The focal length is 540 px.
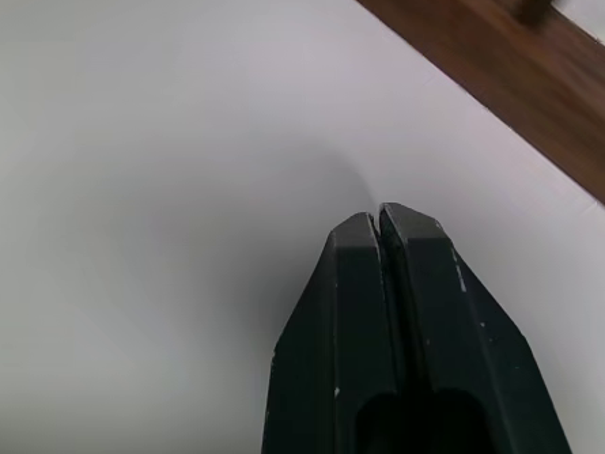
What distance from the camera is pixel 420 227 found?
0.081 metres

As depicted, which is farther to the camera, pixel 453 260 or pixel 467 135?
pixel 467 135

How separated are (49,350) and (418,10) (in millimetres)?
111

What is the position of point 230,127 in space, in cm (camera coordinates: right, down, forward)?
(-1.5, -2.2, 11.5)

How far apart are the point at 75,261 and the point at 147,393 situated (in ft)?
0.089

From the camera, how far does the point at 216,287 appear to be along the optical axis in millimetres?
98

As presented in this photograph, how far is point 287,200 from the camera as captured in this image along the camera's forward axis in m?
0.108

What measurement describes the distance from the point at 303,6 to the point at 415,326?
104 mm

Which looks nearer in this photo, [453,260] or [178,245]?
[453,260]

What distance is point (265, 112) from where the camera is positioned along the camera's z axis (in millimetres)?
119

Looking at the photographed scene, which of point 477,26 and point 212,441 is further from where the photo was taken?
point 477,26

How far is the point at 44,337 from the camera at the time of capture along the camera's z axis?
0.294 feet

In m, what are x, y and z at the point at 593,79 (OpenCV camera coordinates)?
(0.067, -0.034, 0.118)

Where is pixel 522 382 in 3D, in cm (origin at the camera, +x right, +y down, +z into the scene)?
(2.5, 1.8, 6.0)

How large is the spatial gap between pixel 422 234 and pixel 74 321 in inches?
2.31

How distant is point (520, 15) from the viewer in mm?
124

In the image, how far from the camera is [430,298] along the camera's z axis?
0.067 metres

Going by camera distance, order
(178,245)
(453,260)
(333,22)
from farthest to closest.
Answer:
(333,22) → (178,245) → (453,260)

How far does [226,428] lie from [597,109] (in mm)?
101

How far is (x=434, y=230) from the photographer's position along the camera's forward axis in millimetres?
79

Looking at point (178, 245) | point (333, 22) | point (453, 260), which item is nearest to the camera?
point (453, 260)

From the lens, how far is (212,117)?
116mm
